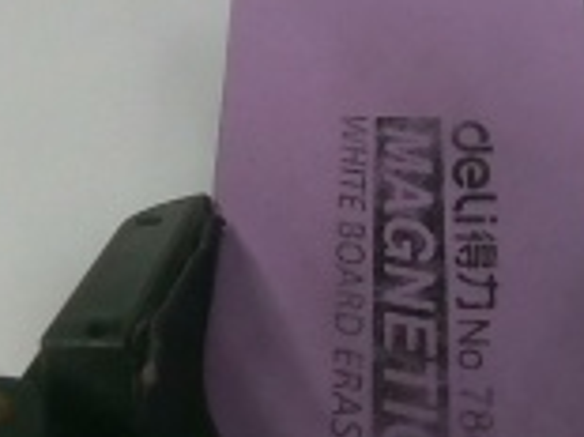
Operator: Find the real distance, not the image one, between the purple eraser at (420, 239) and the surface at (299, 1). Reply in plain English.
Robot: About 1.3 inches.
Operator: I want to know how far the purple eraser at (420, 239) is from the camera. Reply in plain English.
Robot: I'd say 3.4 inches.
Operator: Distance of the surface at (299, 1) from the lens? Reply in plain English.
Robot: Roughly 3.9 inches from the viewpoint.
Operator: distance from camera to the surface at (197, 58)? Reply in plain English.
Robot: 5.9 inches, roughly.
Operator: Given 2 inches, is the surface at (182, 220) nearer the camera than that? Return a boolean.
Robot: False
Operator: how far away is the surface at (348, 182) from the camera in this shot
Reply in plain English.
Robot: Somewhere near 3.5 inches.
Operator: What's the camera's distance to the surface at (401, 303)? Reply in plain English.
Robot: Roughly 3.3 inches from the viewpoint.
